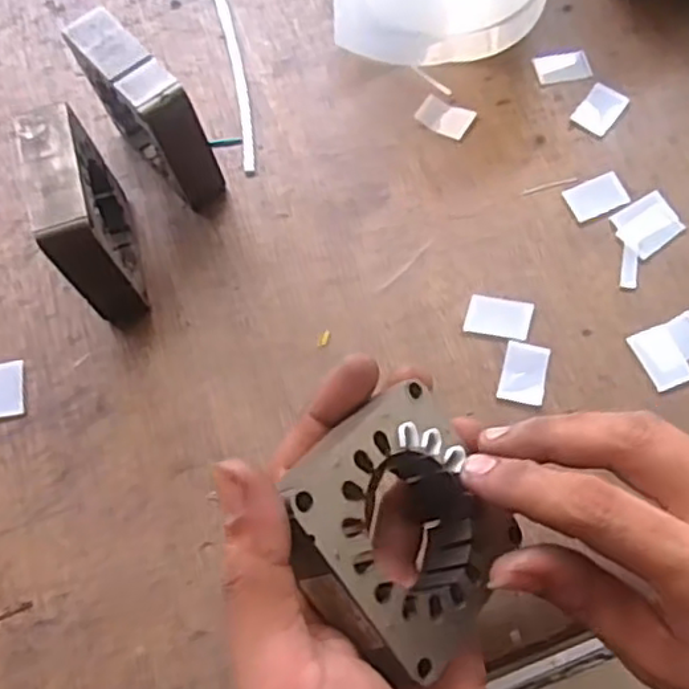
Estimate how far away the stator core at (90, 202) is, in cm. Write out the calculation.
Opposite edges: (60, 103), (116, 328)
Physical size ≈ 10.6 cm
Size in pixels = √((116 − 60)² + (328 − 103)²) = 232 px
Focal length ≈ 800 px
Depth = focal length × physical size ÷ size in pixels = 800 × 10.6 ÷ 232 = 36.6 cm
